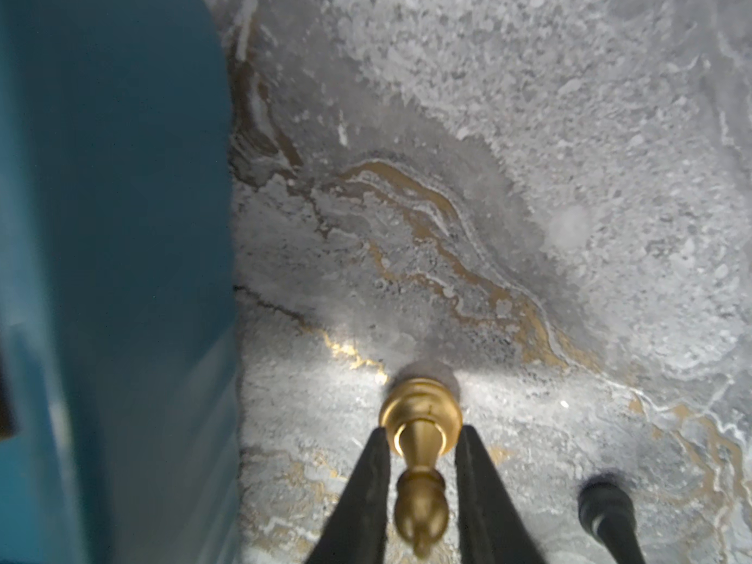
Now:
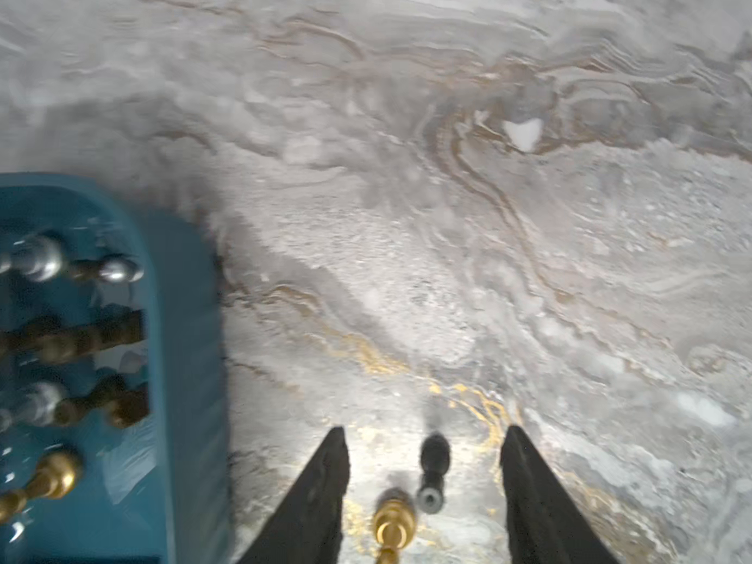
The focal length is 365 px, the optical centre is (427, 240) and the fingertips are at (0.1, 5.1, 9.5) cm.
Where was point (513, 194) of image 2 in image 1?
out of view
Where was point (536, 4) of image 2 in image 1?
out of view
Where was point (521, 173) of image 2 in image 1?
out of view
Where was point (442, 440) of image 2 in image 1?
[617, 480]
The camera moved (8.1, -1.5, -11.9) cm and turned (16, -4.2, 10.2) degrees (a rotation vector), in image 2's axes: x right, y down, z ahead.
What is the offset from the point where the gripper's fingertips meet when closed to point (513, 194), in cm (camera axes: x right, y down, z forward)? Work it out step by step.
Match in image 1: out of view, so can't triangulate
Estimated depth ≈ 21.3 cm
Right of the camera ≈ 5.0 cm
Down from the camera ≈ -2.5 cm
Offset = (right, down, depth) − fingertips = (5.0, -2.5, 21.3) − (0.1, 5.1, 9.5) = (4.9, -7.6, 11.8) cm
Between the fingers? no
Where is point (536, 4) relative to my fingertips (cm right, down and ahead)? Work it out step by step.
Match in image 1: out of view, so can't triangulate
Estimated depth ≈ 21.3 cm
Right of the camera ≈ 6.4 cm
Down from the camera ≈ -12.9 cm
Offset = (right, down, depth) − fingertips = (6.4, -12.9, 21.3) − (0.1, 5.1, 9.5) = (6.3, -18.0, 11.8) cm
Between the fingers? no
